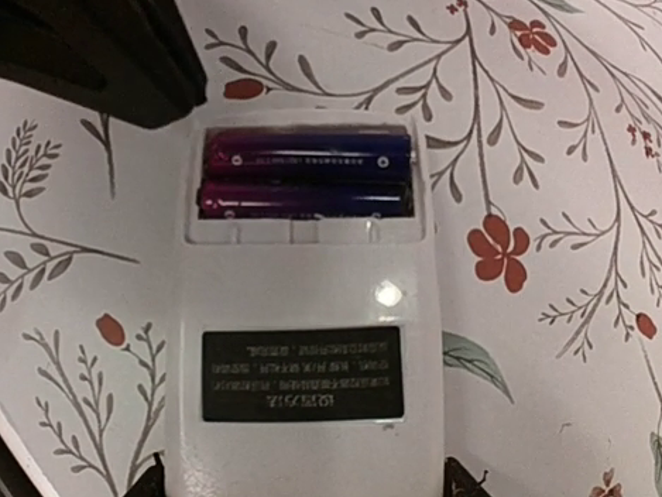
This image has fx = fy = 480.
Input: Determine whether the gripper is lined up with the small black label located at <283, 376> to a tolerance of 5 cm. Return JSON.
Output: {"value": true}
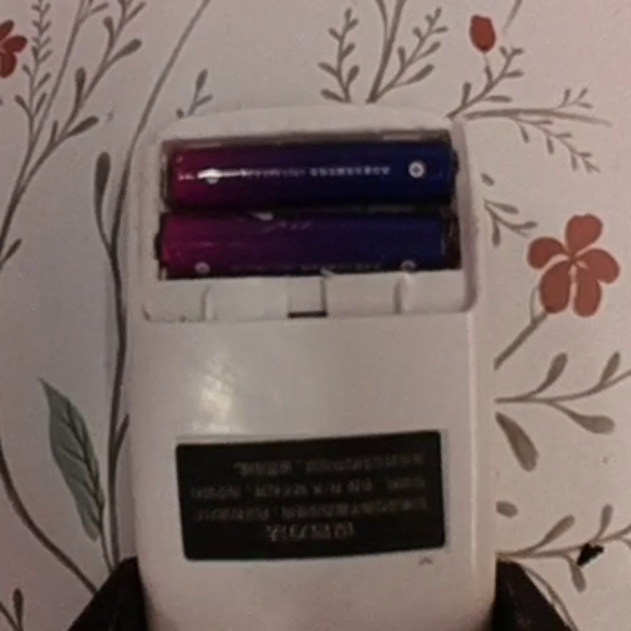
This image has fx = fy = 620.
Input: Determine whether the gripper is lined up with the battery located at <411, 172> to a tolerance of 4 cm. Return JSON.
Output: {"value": false}
